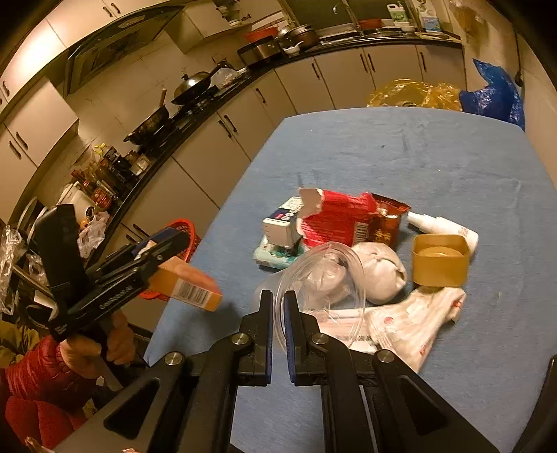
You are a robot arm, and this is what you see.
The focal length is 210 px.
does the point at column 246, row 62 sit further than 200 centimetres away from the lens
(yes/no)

no

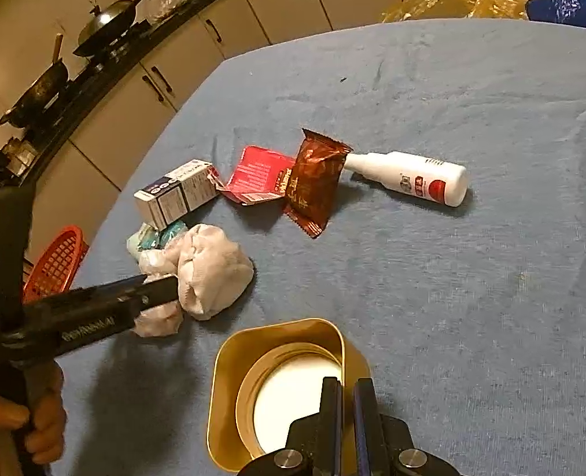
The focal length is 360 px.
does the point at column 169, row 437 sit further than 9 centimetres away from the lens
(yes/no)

yes

